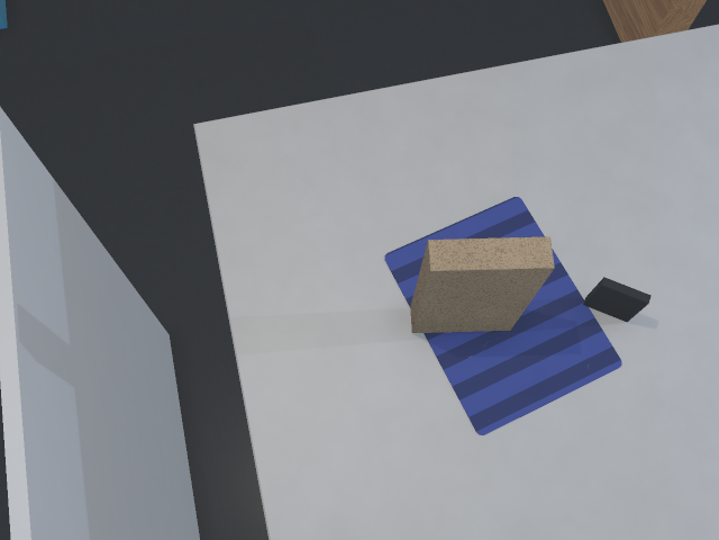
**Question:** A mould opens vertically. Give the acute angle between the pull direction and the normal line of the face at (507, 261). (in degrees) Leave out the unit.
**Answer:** 0

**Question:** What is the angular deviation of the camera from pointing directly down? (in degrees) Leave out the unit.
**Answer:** 21

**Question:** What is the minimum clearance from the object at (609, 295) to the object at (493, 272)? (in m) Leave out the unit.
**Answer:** 0.097

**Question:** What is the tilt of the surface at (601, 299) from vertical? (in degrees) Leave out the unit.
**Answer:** 0

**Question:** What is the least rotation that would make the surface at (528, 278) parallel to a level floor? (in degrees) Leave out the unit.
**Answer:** 90

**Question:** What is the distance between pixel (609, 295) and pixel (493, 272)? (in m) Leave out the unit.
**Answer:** 0.230

